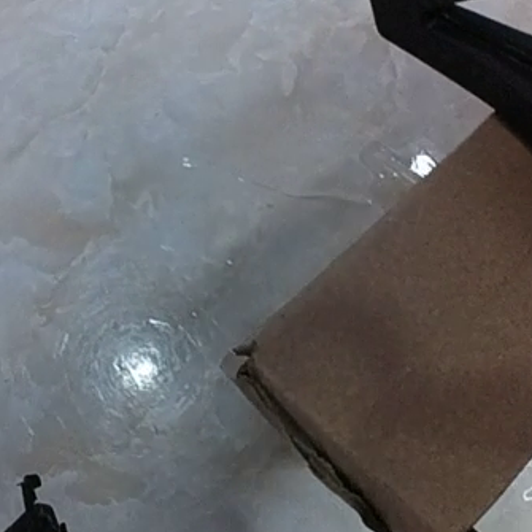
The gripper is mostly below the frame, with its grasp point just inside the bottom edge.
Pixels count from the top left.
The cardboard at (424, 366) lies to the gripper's right.
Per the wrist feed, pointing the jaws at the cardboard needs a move up.
